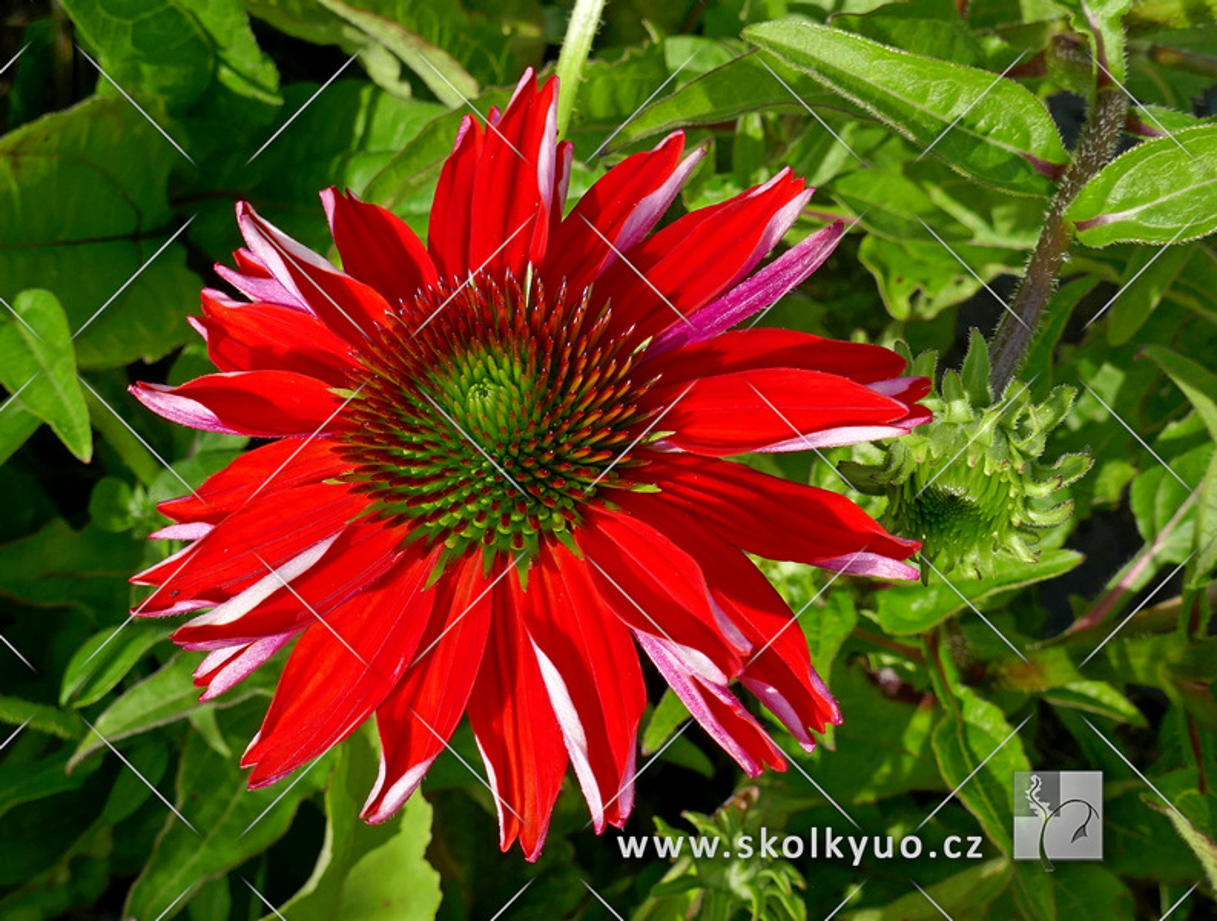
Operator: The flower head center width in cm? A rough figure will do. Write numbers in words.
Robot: four centimetres
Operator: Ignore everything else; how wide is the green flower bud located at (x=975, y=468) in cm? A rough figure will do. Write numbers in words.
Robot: three centimetres
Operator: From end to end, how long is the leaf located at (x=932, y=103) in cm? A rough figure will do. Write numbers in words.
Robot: five centimetres
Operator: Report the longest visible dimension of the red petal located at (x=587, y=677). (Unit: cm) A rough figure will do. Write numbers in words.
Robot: four centimetres
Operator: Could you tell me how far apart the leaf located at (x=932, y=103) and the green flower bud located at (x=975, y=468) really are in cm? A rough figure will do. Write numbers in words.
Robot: five centimetres
